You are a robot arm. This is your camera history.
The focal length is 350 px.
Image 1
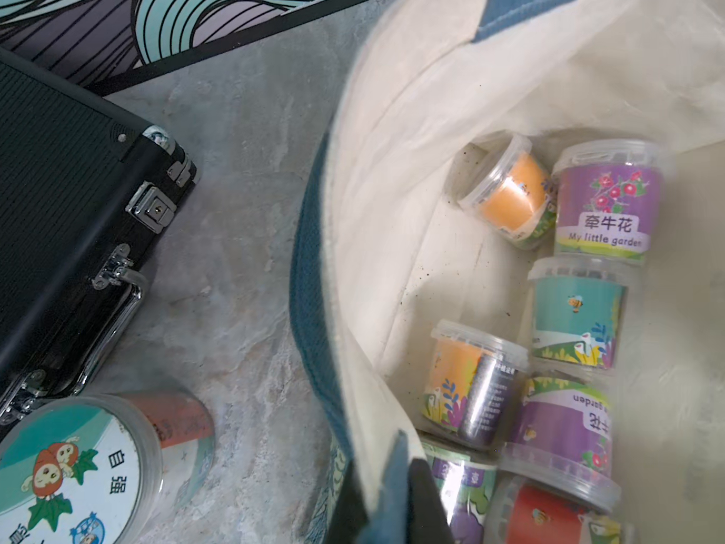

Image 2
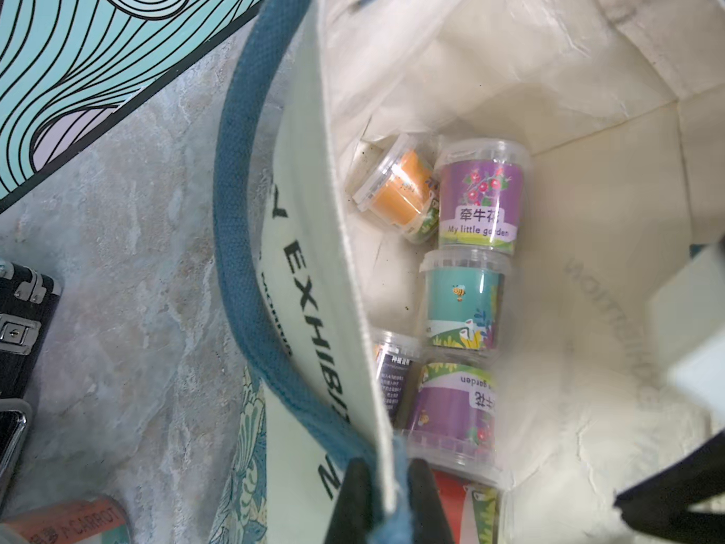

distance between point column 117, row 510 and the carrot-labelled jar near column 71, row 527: 1.5 in.
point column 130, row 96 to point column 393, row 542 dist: 20.1 in.
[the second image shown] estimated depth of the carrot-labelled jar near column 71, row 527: 9.4 in.
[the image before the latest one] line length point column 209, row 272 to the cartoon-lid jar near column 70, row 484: 6.0 in.
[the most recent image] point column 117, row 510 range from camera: 10.9 in.
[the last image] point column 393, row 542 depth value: 2.7 in.
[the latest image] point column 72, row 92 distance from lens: 15.5 in.
